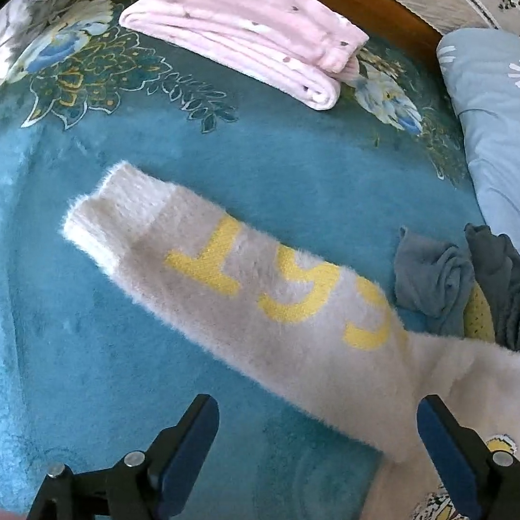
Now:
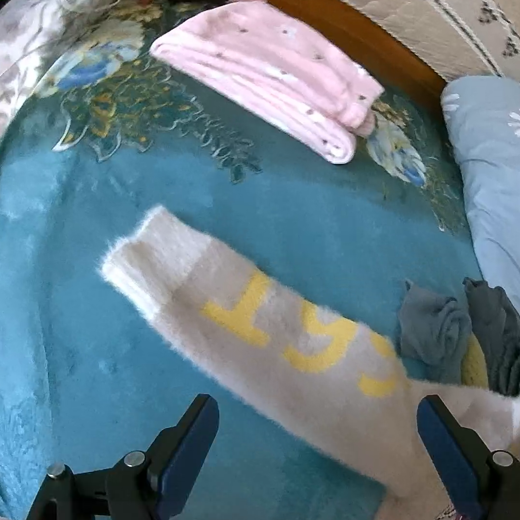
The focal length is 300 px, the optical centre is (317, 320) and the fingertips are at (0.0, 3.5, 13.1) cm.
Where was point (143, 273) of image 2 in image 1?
[102, 227]
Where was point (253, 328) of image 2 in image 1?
[222, 275]
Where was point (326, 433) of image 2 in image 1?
[310, 391]
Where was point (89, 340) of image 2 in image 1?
[53, 302]
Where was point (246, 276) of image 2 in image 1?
[214, 222]
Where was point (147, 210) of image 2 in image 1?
[110, 167]
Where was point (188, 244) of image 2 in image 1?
[151, 194]
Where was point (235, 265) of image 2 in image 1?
[202, 211]
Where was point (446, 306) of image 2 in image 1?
[446, 253]
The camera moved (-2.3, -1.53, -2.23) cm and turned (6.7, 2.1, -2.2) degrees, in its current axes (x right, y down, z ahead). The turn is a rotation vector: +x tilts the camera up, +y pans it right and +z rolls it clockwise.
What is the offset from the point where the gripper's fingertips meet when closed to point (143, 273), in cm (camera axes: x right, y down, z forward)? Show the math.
Same point in image 1: (102, 227)
Lens distortion: too large to triangulate
Estimated depth ~ 17.2 cm
Right of the camera ~ -11.5 cm
Down from the camera ~ -3.1 cm
Offset = (right, down, depth) - fingertips = (-11.5, -3.1, 17.2) - (0.0, 3.5, 13.1) = (-11.5, -6.6, 4.1) cm
If I closed now, would that point be between the fingertips? no
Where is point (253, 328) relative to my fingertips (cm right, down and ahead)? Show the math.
Same point in image 1: (222, 275)
Lens distortion: small
Without the rotation = (222, 275) rotated by (-6.7, -2.1, 2.2) degrees = (212, 306)
Disparity in x = 212 - 253 = -41 px
Pixels from centre = 212 - 317 = -105 px
Depth = (focal length * move right - pixels from centre * move ahead) / disparity = (300 * (-2.3) - (-105) * (-2.23)) / (-41) = (-690 - 234.15) / (-41) = -924.15 / (-41) = 22.5 cm
Right of the camera = (x - centre x) * depth / focal length = (253 - 317) * 22.5 / 300 = -4.8 cm
Down from the camera = (y - centre y) * depth / focal length = (328 - 320) * 22.5 / 300 = 0.6 cm
Offset = (right, down, depth) - fingertips = (-4.8, 0.6, 22.5) - (0.0, 3.5, 13.1) = (-4.8, -2.9, 9.4) cm
If I closed now, would that point be between the fingertips? no
